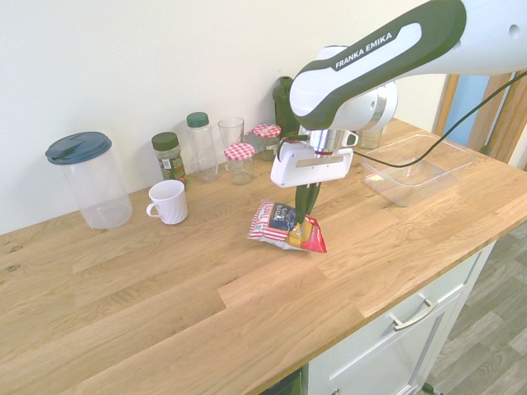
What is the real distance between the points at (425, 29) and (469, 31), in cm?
4.0
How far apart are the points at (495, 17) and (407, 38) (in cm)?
7.7
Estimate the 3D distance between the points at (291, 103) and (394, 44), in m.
0.168
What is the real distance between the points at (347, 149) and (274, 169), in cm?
16.8
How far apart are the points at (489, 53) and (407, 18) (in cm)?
8.9
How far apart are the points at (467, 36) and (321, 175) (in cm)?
37.0
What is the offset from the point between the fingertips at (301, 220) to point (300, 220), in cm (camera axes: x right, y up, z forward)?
-0.3, 0.1, -1.3
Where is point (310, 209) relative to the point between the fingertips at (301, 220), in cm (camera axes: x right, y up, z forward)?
1.6, 2.4, -1.6
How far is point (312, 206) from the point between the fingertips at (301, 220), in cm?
4.1
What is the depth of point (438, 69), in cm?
35.5
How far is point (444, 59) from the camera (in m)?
0.340
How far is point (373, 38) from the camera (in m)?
0.380
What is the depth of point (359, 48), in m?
0.395
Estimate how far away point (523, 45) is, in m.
0.307
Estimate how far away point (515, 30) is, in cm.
30.2
